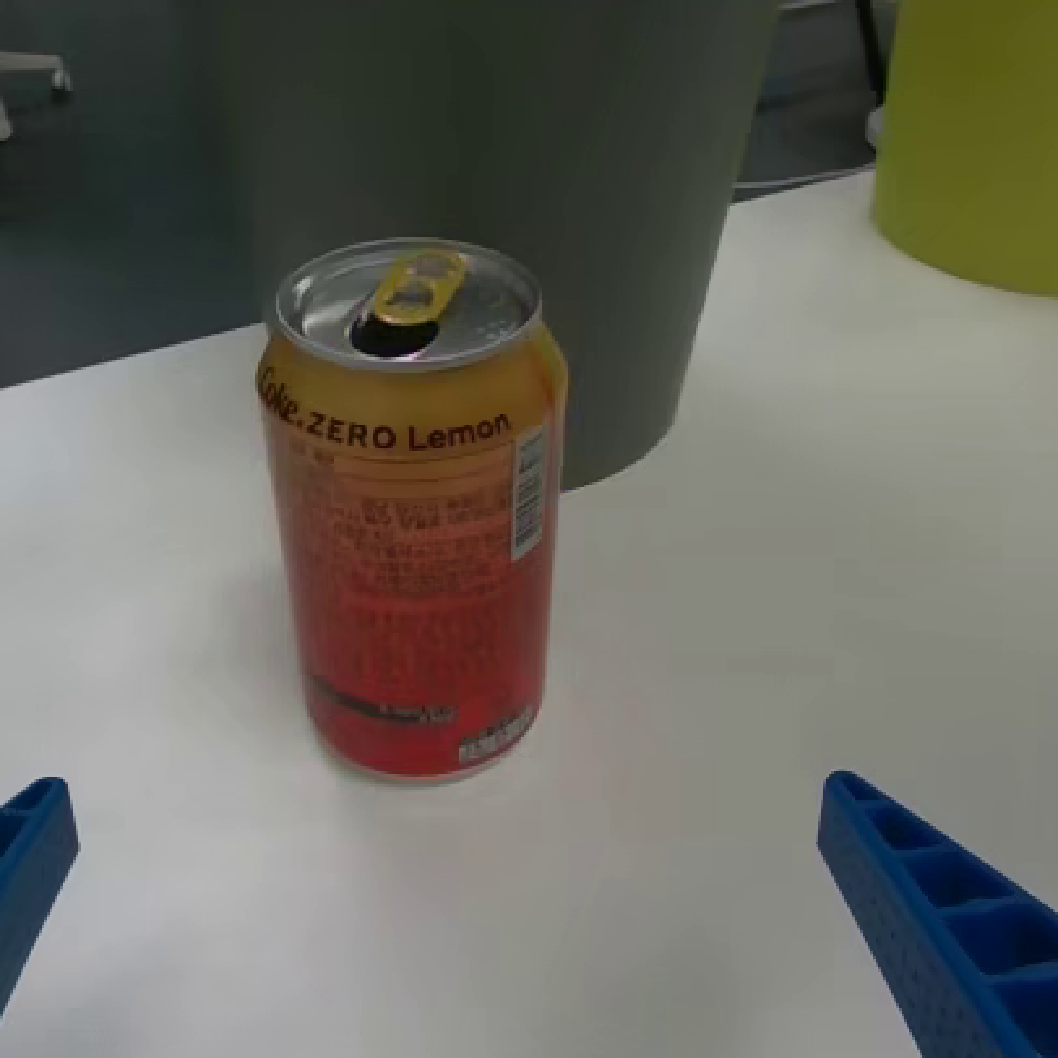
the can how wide About 6.1 cm.
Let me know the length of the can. About 13.0 cm.
